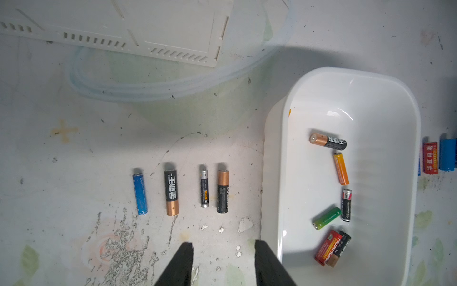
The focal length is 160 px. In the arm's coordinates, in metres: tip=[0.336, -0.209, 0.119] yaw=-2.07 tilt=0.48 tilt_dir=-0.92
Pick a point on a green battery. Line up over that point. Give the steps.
Green battery: pixel (334, 213)
Going straight down, the gripper lands at: (207, 193)
Error right in the picture ≈ 0.176 m
Error up in the picture ≈ -0.036 m
Picture right, in the arm's axes = (cos(yaw), sin(yaw)) = (cos(-2.07), sin(-2.07)) = (-0.479, -0.878)
Picture up, in the arm's axes = (-sin(yaw), cos(yaw)) = (0.878, -0.479)
Move = error right × picture right + error up × picture up = 0.176 × (-0.479, -0.878) + (-0.036) × (0.878, -0.479) = (-0.116, -0.137) m
New position = tip + move = (0.336, -0.209) + (-0.116, -0.137) = (0.220, -0.346) m
Length of the move = √((-0.116)² + (-0.137)²) = 0.180 m
Lined up before the move (within 0.02 m)? 0.180 ≥ 0.02, so no
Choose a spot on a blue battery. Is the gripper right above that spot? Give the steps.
Blue battery: pixel (138, 184)
Going straight down, the gripper lands at: (207, 193)
Error right in the picture ≈ -0.076 m
Error up in the picture ≈ 0.014 m
Picture right, in the arm's axes = (cos(yaw), sin(yaw)) = (cos(-2.07), sin(-2.07)) = (-0.479, -0.878)
Picture up, in the arm's axes = (-sin(yaw), cos(yaw)) = (0.878, -0.479)
Move = error right × picture right + error up × picture up = -0.076 × (-0.479, -0.878) + 0.014 × (0.878, -0.479) = (0.049, 0.060) m
New position = tip + move = (0.336, -0.209) + (0.049, 0.060) = (0.385, -0.149) m
Length of the move = √(0.049² + 0.060²) = 0.077 m
Lined up (within 0.02 m)? 0.077 ≥ 0.02, so no
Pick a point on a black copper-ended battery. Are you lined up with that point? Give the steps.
Black copper-ended battery: pixel (222, 174)
Going straight down, the gripper lands at: (207, 193)
Error right in the picture ≈ 0.019 m
Error up in the picture ≈ 0.022 m
Picture right, in the arm's axes = (cos(yaw), sin(yaw)) = (cos(-2.07), sin(-2.07)) = (-0.479, -0.878)
Picture up, in the arm's axes = (-sin(yaw), cos(yaw)) = (0.878, -0.479)
Move = error right × picture right + error up × picture up = 0.019 × (-0.479, -0.878) + 0.022 × (0.878, -0.479) = (0.010, -0.027) m
New position = tip + move = (0.336, -0.209) + (0.010, -0.027) = (0.346, -0.236) m
Length of the move = √(0.010² + (-0.027)²) = 0.029 m
Lined up (within 0.02 m)? 0.029 ≥ 0.02, so no
